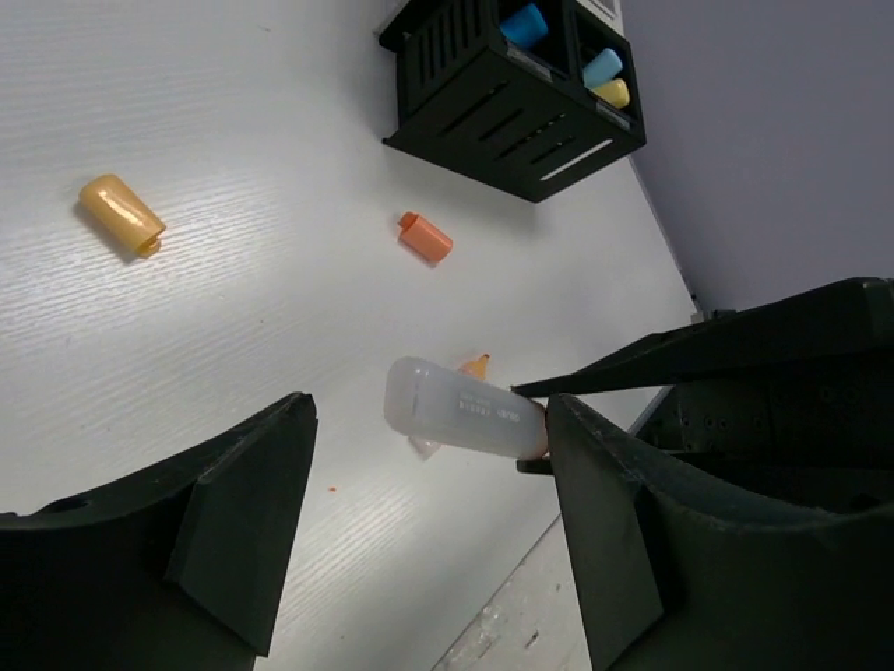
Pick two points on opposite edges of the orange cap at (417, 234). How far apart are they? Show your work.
Physical span: about 4.6 cm
Edges: (400, 220), (445, 256)
Apparent span = sqrt((445 - 400)^2 + (256 - 220)^2) = 58 px
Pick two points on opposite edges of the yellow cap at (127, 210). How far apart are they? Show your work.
Physical span: about 2.4 cm
Edges: (108, 230), (140, 199)
Apparent span = sqrt((140 - 108)^2 + (230 - 199)^2) = 45 px
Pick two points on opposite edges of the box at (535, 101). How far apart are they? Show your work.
Physical span: about 20.9 cm
Edges: (397, 101), (639, 101)
Apparent span = 639 - 397 = 242 px
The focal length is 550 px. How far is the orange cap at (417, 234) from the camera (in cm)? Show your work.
Depth = focal length * physical span / apparent span = 550 * 4.6 / 58 = 43.6 cm
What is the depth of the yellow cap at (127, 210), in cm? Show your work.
Depth = focal length * physical span / apparent span = 550 * 2.4 / 45 = 29.3 cm
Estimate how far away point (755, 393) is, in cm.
19.7
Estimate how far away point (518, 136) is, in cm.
44.3
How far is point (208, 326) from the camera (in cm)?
32.2
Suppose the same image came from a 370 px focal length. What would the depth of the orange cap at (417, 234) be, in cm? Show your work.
Depth = focal length * physical span / apparent span = 370 * 4.6 / 58 = 29.3 cm
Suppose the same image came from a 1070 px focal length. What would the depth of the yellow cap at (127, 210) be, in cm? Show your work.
Depth = focal length * physical span / apparent span = 1070 * 2.4 / 45 = 57.1 cm
